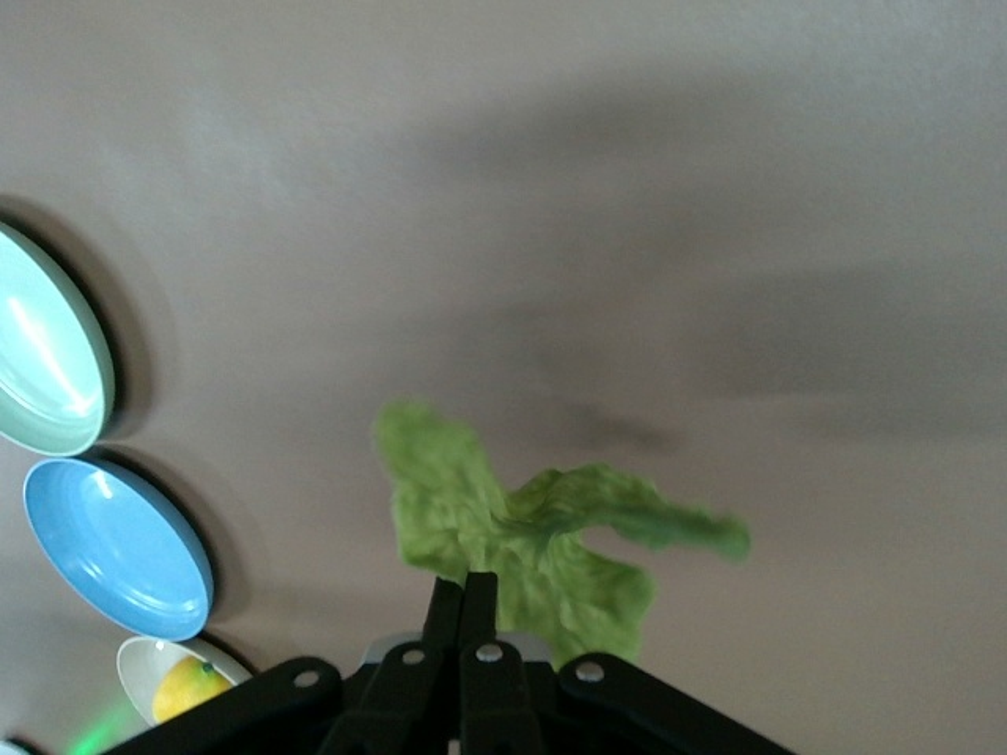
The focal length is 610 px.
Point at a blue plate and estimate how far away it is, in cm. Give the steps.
Location: (110, 530)
Endpoints: (39, 462), (203, 627)
Apparent span = sqrt((203 - 39)**2 + (627 - 462)**2) = 233 px
Real span ~ 19.9 cm
Depth = focal length * real span / apparent span = 610 * 19.9 / 233 = 52.1 cm
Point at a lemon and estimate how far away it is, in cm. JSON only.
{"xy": [194, 680], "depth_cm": 54.5}
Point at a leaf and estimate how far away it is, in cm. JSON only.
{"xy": [571, 596], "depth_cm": 18.6}
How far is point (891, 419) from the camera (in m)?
0.279
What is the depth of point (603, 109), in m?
0.265
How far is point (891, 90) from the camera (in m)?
0.228
